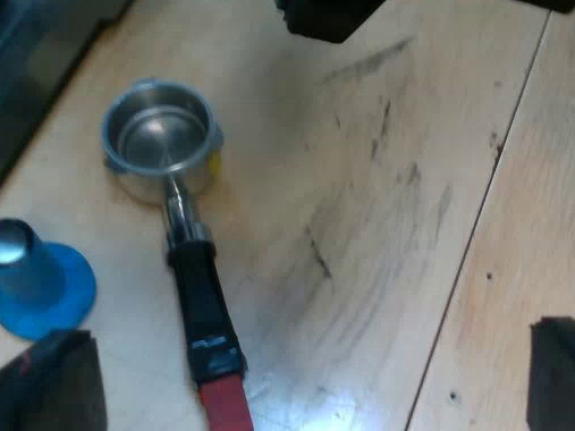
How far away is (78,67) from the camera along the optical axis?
0.42 meters

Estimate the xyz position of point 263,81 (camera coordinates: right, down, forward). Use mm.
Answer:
(-15, -83, 425)

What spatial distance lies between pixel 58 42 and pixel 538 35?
29.8cm

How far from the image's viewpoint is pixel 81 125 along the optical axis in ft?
1.33

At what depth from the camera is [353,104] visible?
1.381ft

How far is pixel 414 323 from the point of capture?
366 mm

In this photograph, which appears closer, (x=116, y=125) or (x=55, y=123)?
(x=116, y=125)

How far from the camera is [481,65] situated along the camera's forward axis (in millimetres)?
439

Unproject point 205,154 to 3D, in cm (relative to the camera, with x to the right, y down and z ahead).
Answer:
(-4.2, -3.1, 35.4)

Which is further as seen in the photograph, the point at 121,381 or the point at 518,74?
the point at 518,74

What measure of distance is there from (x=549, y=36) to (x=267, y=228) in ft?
0.76

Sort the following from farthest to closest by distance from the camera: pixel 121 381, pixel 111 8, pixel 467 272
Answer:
pixel 111 8, pixel 467 272, pixel 121 381

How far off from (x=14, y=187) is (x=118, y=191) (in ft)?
0.18

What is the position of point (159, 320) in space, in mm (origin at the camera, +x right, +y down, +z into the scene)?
(-67, 55, 360)

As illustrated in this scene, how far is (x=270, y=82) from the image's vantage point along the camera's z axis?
0.42 metres

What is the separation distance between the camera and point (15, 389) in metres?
0.09

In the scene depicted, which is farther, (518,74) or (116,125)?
(518,74)

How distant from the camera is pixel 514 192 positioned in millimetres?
402

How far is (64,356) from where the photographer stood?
0.10 meters

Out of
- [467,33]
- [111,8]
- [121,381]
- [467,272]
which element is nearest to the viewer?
[121,381]

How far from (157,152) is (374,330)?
152 millimetres

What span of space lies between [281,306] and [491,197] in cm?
14.0

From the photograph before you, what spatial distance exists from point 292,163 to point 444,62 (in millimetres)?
123
